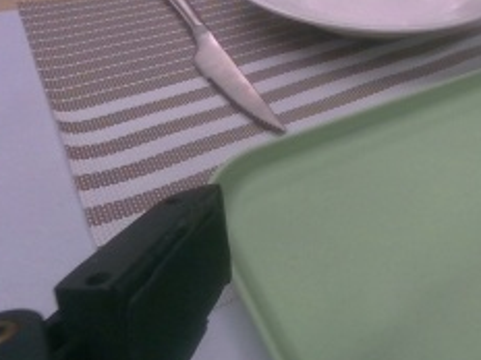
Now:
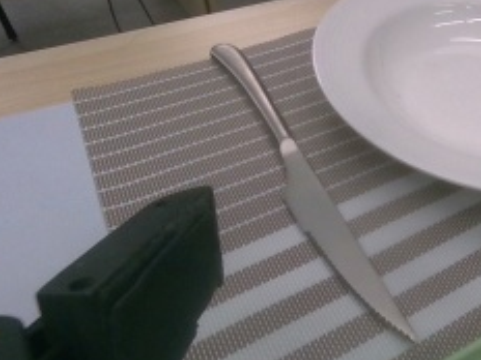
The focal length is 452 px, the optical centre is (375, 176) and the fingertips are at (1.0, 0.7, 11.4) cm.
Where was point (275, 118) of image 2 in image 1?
[191, 15]
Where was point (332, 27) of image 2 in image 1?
out of view
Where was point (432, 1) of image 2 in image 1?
out of view
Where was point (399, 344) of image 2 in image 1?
[274, 138]
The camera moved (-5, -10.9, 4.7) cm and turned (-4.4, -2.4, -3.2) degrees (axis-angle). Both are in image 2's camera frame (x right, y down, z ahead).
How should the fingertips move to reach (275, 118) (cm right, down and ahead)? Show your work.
Same point in image 1: (191, 15)
Lens distortion: small
Without the rotation = (191, 15) rotated by (4.4, 2.4, 3.2) degrees = (218, -32)
Disparity in y = -32 − 118 = -150 px
Pixels from centre = -32 − 176 = -208 px
Depth = (focal length × move down − pixels from centre × move ahead) / disparity = (452 × (-10.9) − (-208) × 4.7) / (-150) = (-4926.8 − (-977.6)) / (-150) = -3949.2 / (-150) = 26.3 cm
Right of the camera = (x − centre x) × depth / focal length = (275 − 375) × 26.3 / 452 = -5.8 cm
Down from the camera = (y − centre y) × depth / focal length = (118 − 176) × 26.3 / 452 = -3.4 cm
Offset = (right, down, depth) − fingertips = (-5.8, -3.4, 26.3) − (1.0, 0.7, 11.4) = (-6.8, -4.1, 14.9) cm
Between the fingers? no
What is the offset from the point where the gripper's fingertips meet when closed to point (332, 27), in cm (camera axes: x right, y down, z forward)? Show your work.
Same point in image 1: out of view, so can't triangulate
Depth ≈ 27.2 cm
Right of the camera = (x − centre x) × depth / focal length = (332 − 375) × 27.2 / 452 = -2.6 cm
Down from the camera = (y − centre y) × depth / focal length = (27 − 176) × 27.2 / 452 = -9.0 cm
Offset = (right, down, depth) − fingertips = (-2.6, -9.0, 27.2) − (1.0, 0.7, 11.4) = (-3.6, -9.7, 15.8) cm
Between the fingers? no
